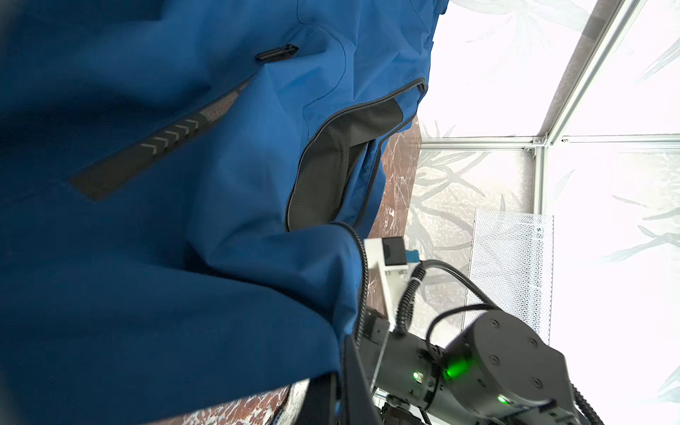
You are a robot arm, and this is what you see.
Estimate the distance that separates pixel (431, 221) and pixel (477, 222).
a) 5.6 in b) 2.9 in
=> a) 5.6 in
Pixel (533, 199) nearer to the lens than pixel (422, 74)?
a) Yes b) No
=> b) No
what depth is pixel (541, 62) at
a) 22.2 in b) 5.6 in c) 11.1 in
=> a) 22.2 in
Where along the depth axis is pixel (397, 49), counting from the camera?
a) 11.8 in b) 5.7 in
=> a) 11.8 in
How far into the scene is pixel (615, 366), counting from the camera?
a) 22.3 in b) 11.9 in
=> a) 22.3 in
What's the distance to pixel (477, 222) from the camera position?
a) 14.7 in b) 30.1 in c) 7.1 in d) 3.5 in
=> b) 30.1 in
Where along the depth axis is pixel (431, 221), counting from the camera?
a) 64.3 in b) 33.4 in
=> b) 33.4 in
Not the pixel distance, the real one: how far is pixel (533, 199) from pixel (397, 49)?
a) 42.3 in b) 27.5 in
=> b) 27.5 in
